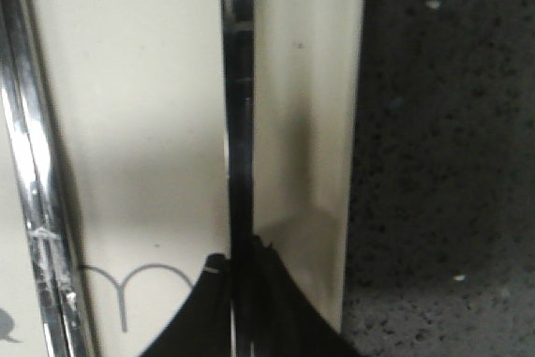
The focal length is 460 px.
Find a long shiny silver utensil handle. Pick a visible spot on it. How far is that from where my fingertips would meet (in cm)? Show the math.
Where the fingertips would meet: at (247, 288), depth ≈ 11.7 cm
Long shiny silver utensil handle: at (66, 332), depth ≈ 14.0 cm
Forward = object depth - fingertip depth = 14.0 - 11.7 = 2.3 cm
Right of the fingertips ≈ -5.4 cm
Down from the fingertips ≈ 1.9 cm
Distance = √(forward² + right² + down²) = √(2.3² + (-5.4)² + 1.9²) = 6.2 cm
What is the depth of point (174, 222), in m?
0.13
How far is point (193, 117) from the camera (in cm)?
11.9
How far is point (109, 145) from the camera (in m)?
0.12
